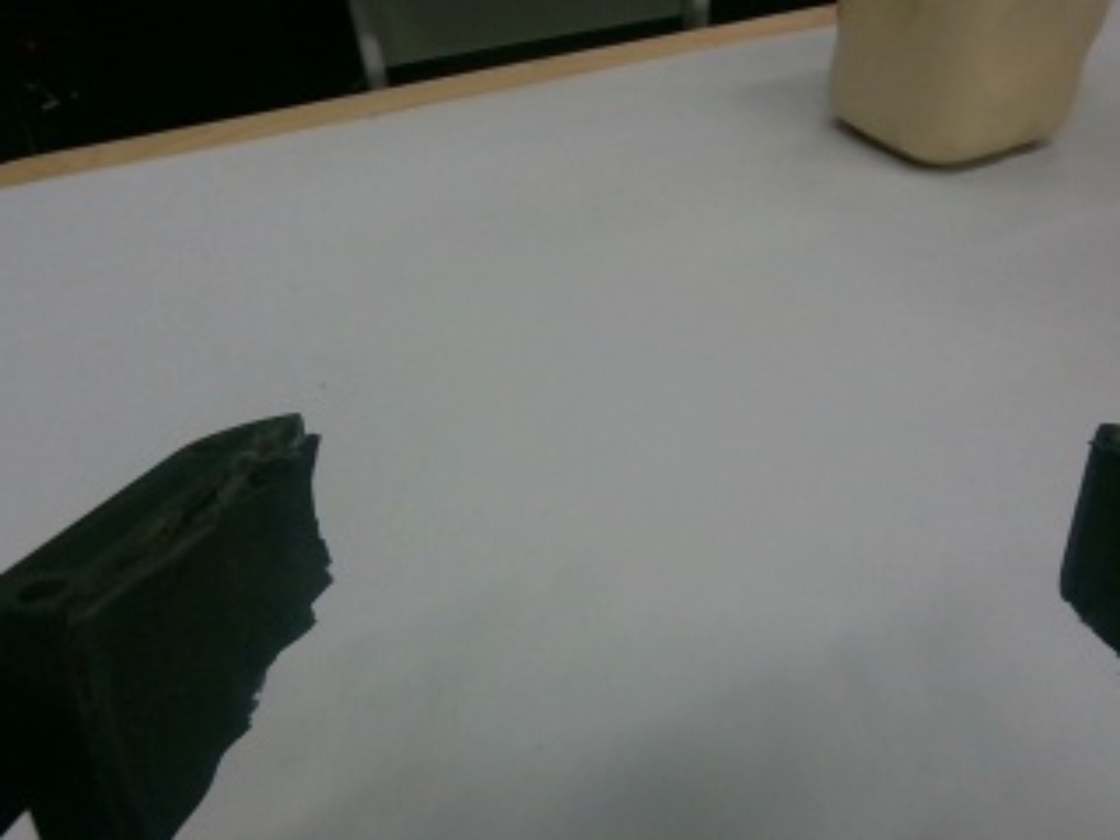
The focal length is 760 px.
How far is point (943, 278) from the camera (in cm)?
25.5
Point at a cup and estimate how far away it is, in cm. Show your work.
Position in the image: (960, 82)
Endpoints: (831, 84), (1076, 84)
Size in pixels = 1076 − 831 = 245 px
True size ≈ 9.6 cm
Distance from the camera = focal length × true size / size in pixels = 760 × 9.6 / 245 = 29.8 cm
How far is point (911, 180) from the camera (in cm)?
30.9
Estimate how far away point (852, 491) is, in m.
0.19
